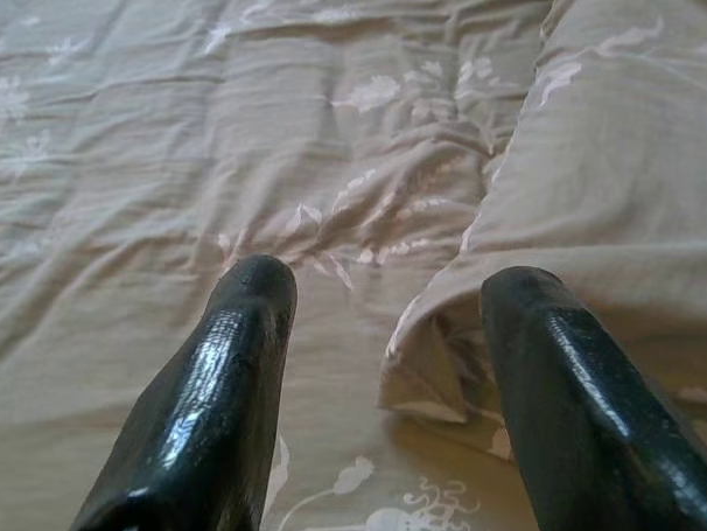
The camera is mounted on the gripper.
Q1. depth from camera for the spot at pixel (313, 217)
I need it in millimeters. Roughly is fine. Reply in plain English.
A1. Roughly 426 millimeters from the viewpoint.

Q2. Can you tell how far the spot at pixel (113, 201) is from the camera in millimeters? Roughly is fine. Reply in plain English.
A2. It's roughly 445 millimeters from the lens.

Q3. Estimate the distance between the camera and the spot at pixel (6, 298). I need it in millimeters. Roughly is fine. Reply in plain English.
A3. 393 millimeters from the camera.

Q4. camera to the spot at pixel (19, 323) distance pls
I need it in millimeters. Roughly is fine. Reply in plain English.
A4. The camera is 381 millimeters from the spot at pixel (19, 323).

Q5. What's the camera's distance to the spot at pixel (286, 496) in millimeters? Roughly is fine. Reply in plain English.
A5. About 306 millimeters.

